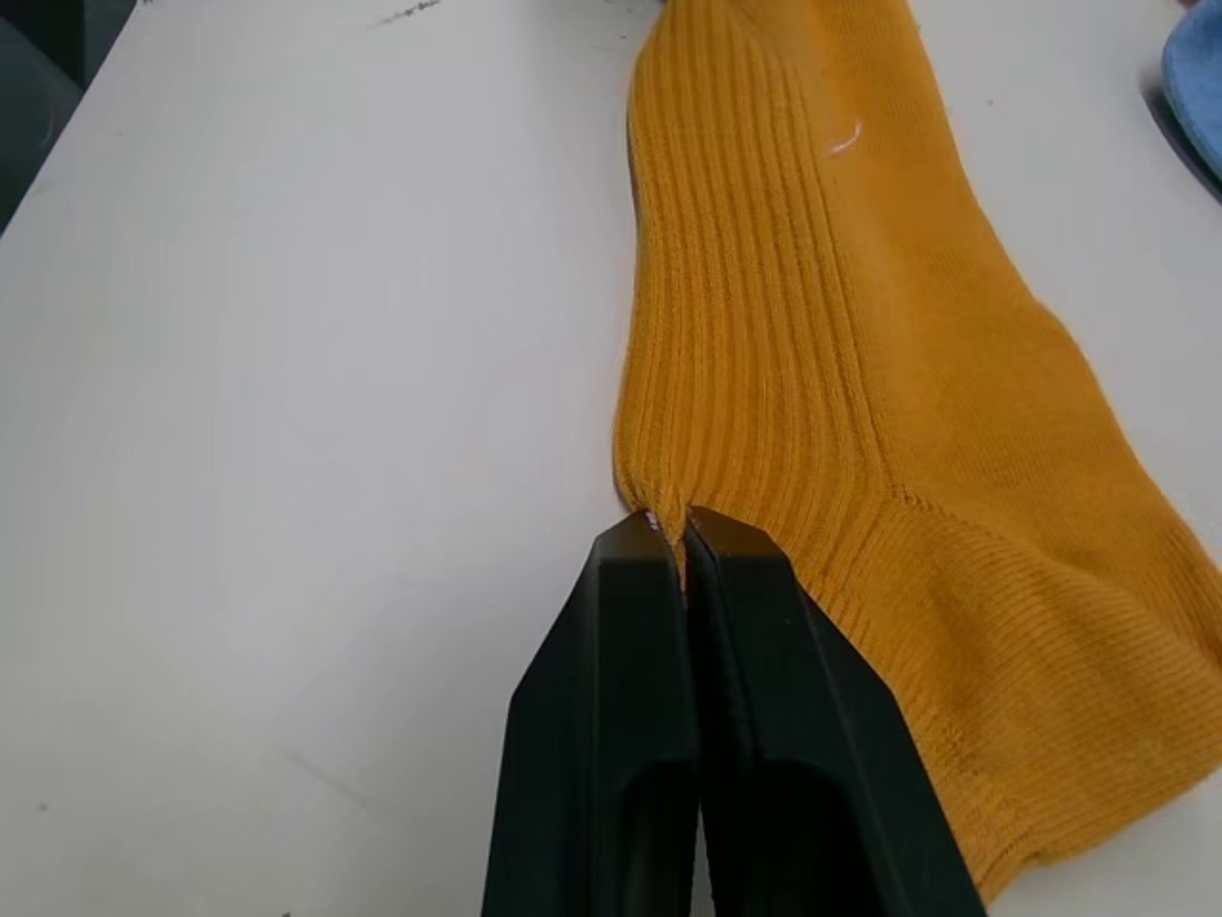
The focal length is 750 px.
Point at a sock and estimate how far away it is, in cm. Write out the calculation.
Location: (850, 381)
Edge pixels: (649, 42), (1091, 845)
Span in the image = √((1091 − 649)² + (845 − 42)²) = 917 px
Actual span ≈ 15.3 cm
Depth = focal length × actual span ÷ span in the image = 750 × 15.3 ÷ 917 = 12.5 cm
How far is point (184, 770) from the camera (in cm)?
8.1
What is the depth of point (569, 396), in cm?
11.2
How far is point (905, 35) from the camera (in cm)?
16.9
